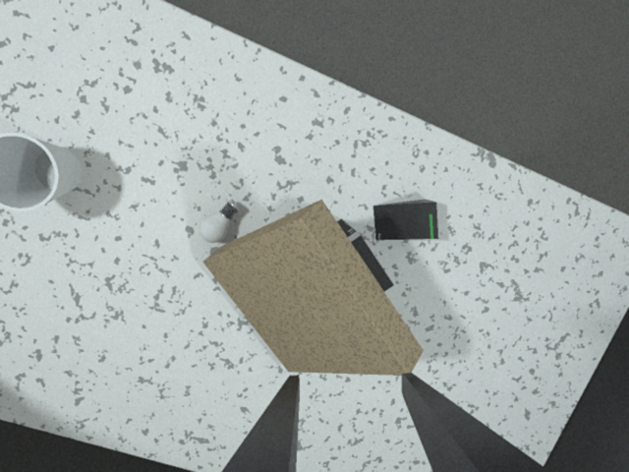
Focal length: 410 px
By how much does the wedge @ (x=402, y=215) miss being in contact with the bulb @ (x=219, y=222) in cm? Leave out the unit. 16
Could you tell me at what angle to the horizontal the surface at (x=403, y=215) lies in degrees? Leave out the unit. 28
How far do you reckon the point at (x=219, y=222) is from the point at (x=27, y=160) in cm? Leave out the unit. 21
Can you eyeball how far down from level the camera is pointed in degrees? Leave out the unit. 78
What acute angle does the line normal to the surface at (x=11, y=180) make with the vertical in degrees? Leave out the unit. 82
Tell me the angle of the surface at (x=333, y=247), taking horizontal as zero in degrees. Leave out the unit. 41
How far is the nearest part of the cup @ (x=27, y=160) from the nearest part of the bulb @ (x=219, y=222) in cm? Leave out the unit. 13
